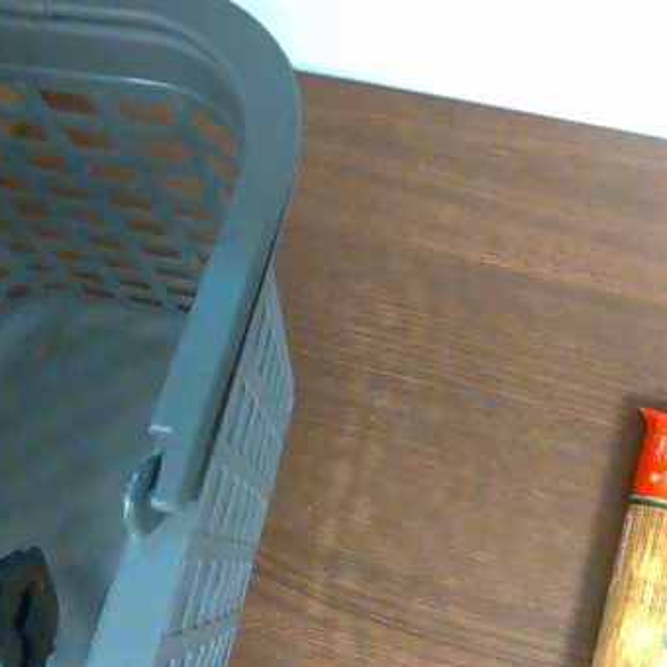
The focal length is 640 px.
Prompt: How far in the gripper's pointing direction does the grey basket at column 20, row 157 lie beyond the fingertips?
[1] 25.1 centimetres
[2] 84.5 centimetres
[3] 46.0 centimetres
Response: [1]

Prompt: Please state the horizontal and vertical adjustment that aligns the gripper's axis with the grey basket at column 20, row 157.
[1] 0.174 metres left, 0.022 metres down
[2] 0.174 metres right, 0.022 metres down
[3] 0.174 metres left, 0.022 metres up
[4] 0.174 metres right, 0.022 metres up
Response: [3]

